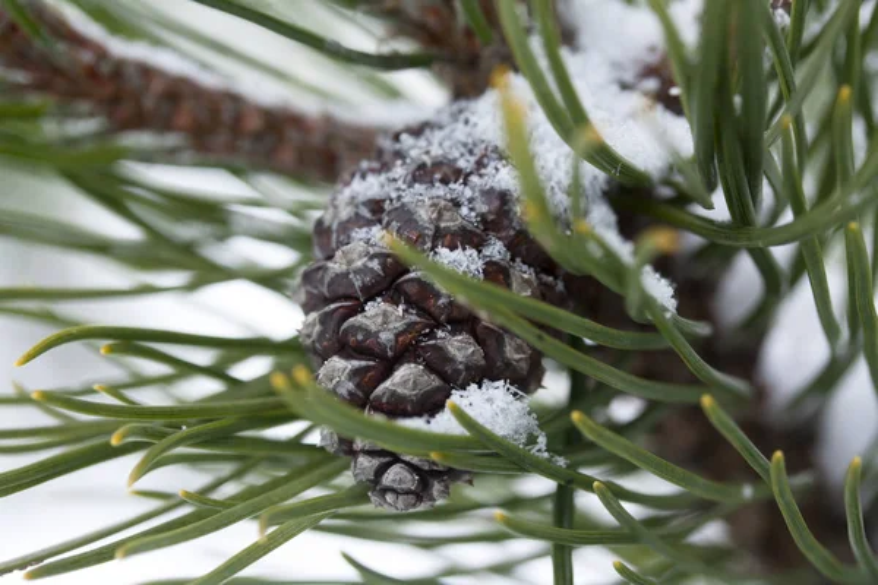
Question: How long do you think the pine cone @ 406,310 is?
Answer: Around 0.047 m.

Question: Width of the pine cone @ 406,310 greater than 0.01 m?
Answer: Yes.

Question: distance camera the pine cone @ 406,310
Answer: Around 0.142 m.

